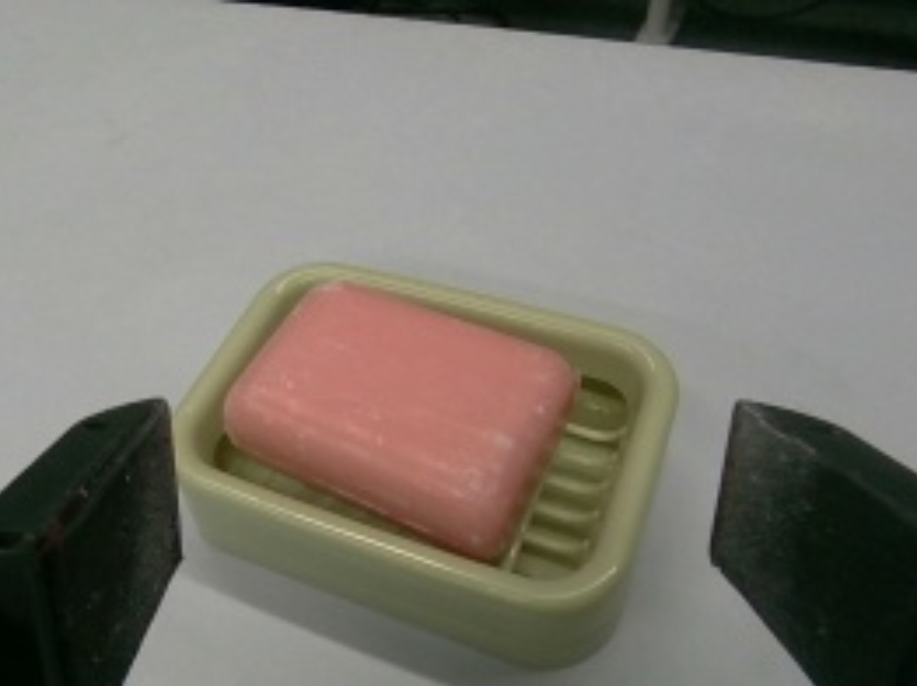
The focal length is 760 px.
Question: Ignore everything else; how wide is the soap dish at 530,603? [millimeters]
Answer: ~120 mm

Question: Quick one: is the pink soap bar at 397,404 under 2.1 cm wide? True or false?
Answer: false

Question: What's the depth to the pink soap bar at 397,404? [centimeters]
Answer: ~18.2 cm

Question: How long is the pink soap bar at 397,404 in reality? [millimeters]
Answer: ~74 mm

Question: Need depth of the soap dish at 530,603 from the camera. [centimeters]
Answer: ~16.3 cm

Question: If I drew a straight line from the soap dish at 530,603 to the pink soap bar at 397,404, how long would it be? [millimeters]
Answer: ~55 mm

